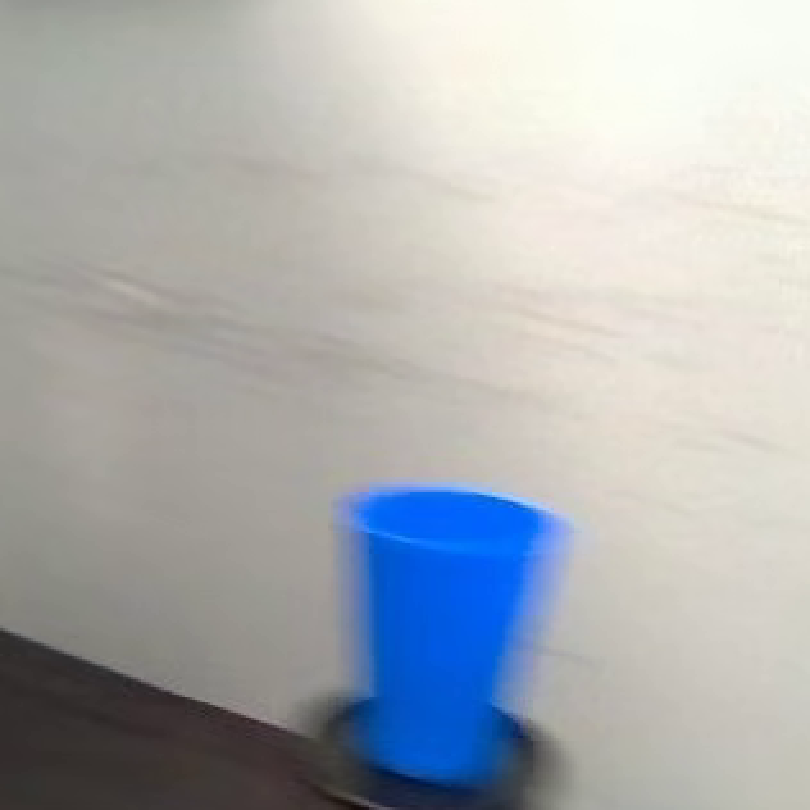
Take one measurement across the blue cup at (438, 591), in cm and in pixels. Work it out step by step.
True size ~ 9.6 cm
Edge pixels: (389, 769), (467, 490)
Size in pixels = sqrt((467 - 389)**2 + (769 - 490)**2) = 290 px
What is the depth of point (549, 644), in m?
0.745
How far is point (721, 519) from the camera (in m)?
0.660
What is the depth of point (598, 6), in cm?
62.2
